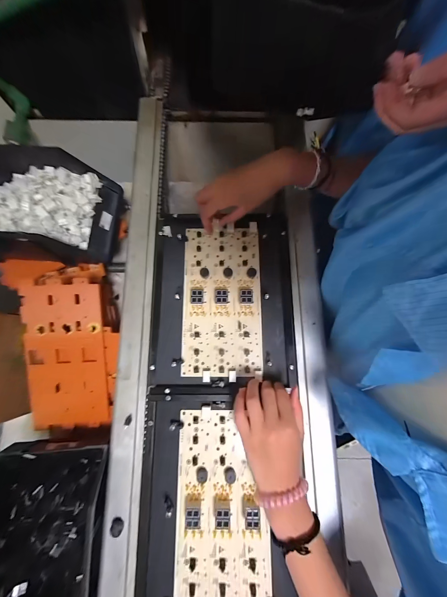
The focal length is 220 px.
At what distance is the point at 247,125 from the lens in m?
0.540

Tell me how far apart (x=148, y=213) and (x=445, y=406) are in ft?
1.516

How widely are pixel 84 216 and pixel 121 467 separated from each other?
396 mm

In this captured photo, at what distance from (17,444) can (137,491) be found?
0.194m

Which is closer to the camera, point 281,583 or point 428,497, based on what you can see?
point 428,497

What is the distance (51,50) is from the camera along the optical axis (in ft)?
1.390

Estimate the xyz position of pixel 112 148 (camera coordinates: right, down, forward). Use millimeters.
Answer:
(-306, -413, 609)

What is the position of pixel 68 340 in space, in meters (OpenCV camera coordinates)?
(-0.251, 0.068, 0.358)

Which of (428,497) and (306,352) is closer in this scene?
(428,497)

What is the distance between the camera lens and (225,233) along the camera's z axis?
15.86 inches

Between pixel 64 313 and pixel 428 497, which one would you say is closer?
pixel 428 497

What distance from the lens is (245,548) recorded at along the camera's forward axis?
30.9 centimetres

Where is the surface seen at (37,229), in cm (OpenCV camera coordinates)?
(-29.2, -10.9, 34.7)

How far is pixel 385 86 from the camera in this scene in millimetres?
208

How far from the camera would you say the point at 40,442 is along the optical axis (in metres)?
0.340

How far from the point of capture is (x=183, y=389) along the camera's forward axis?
0.342 metres

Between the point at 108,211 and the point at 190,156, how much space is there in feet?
1.180

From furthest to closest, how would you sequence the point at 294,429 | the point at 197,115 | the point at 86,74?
1. the point at 197,115
2. the point at 86,74
3. the point at 294,429

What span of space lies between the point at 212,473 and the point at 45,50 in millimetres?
813

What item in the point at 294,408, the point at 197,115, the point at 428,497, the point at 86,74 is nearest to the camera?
the point at 428,497

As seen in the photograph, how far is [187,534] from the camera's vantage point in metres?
0.310

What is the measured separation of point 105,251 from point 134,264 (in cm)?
6.1

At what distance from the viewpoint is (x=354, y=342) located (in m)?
0.291
